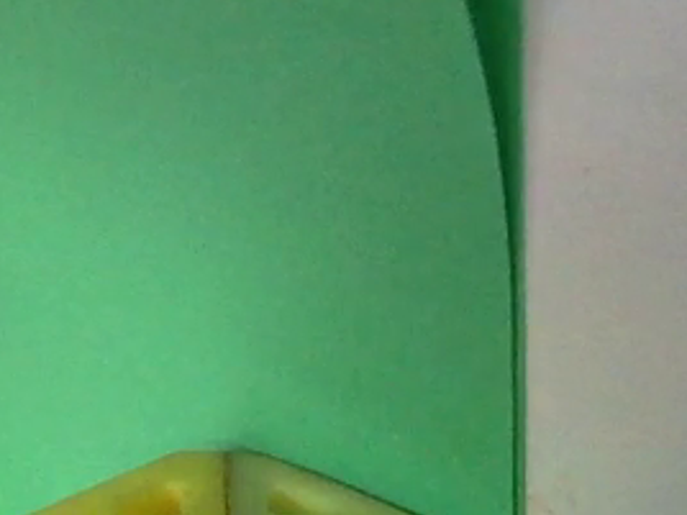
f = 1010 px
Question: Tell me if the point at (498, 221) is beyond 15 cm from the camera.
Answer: No

